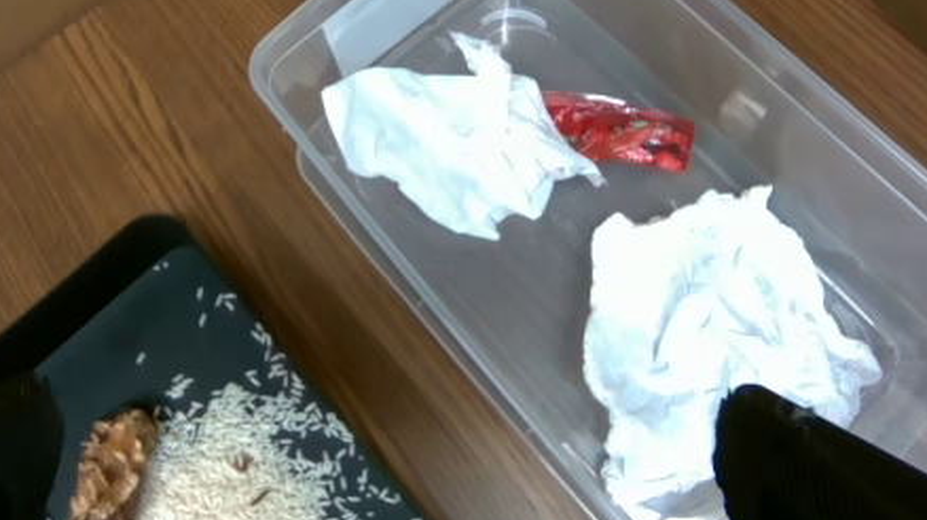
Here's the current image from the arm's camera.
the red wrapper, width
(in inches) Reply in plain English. I'd estimate 1.3 in.
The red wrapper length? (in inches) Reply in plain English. Maybe 2.9 in.
